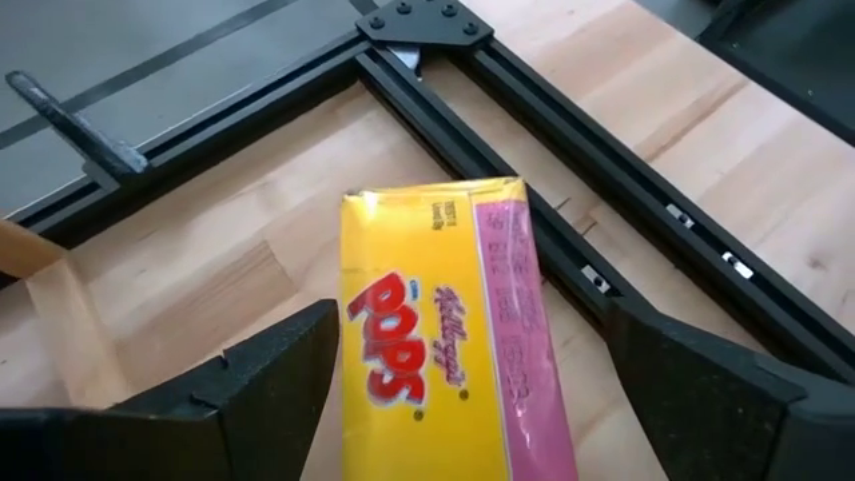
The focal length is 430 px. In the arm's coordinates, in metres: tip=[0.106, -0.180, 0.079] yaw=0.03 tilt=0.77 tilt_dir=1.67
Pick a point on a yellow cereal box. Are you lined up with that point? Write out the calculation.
Yellow cereal box: at (456, 406)
Where the gripper would land if it went straight down: (476, 314)
Error right in the picture: about -0.005 m
Error up in the picture: about -0.023 m
Picture right, in the arm's axes = (cos(yaw), sin(yaw)) = (cos(0.03), sin(0.03)) = (1.000, 0.030)
Picture up, in the arm's axes = (-sin(yaw), cos(yaw)) = (-0.030, 1.000)
Move = error right * picture right + error up * picture up = -0.005 * (1.000, 0.030) + (-0.023) * (-0.030, 1.000) = (-0.004, -0.023) m
Goal = tip + move = (0.106, -0.180) + (-0.004, -0.023) = (0.102, -0.203) m
Distance to move = sqrt((-0.004)^2 + (-0.023)^2) = 0.023 m
Lined up (within 0.02 m)? 0.023 >= 0.02, so no
